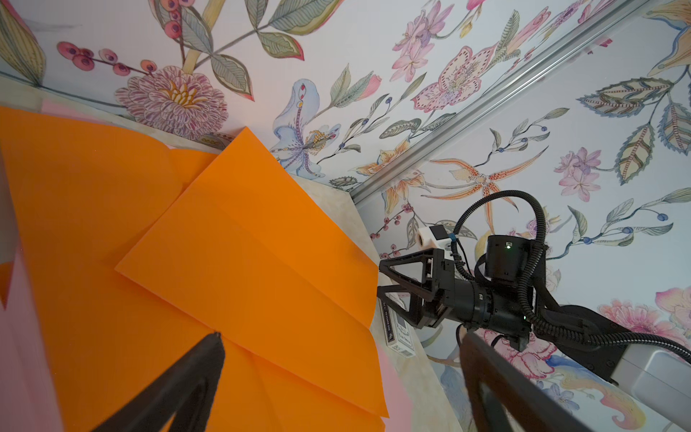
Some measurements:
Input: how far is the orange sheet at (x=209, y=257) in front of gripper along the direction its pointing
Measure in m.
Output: roughly 0.100 meters
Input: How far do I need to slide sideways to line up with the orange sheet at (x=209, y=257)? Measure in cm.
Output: left by 10.9 centimeters
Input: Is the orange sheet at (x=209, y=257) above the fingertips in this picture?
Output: yes
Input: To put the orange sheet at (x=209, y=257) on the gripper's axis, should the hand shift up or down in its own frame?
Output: down
